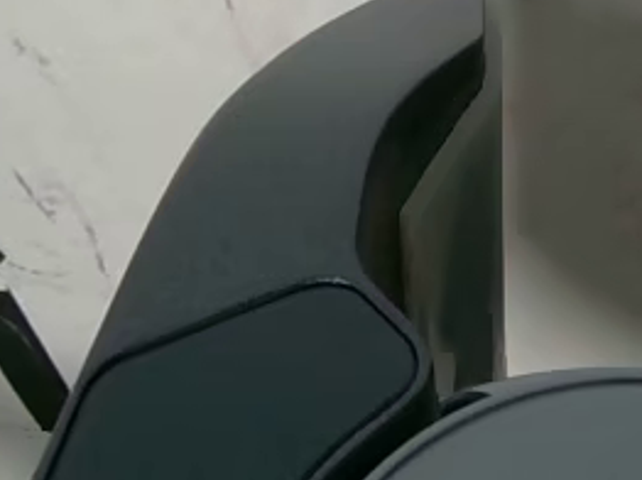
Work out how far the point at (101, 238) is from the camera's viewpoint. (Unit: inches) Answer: 8.9
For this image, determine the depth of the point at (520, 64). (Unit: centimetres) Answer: 15.5
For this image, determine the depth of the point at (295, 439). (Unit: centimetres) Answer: 6.9
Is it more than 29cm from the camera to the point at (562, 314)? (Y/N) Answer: N.
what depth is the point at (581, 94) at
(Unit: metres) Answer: 0.155
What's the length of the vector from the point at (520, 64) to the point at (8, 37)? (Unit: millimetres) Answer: 102
